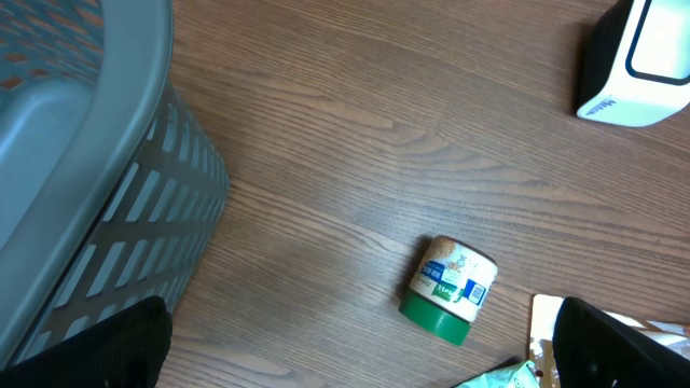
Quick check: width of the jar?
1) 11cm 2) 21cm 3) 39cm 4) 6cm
4
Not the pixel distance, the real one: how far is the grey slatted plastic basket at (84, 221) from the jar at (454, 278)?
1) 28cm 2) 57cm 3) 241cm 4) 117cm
1
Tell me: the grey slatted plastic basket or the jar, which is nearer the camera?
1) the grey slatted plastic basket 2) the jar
1
